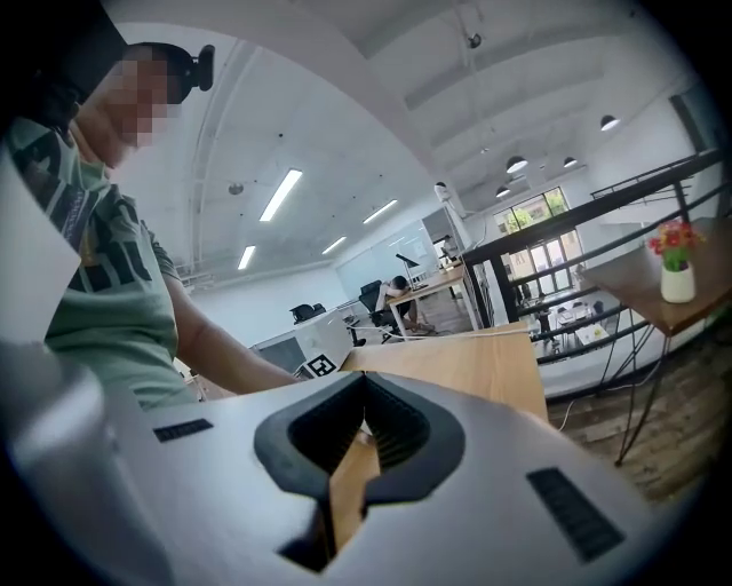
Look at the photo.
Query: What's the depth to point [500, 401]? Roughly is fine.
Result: Estimated at 26 cm.
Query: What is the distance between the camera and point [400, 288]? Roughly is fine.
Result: The camera is 225 cm from point [400, 288].
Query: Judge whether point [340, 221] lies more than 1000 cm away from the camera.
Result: No
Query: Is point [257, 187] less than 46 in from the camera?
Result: No
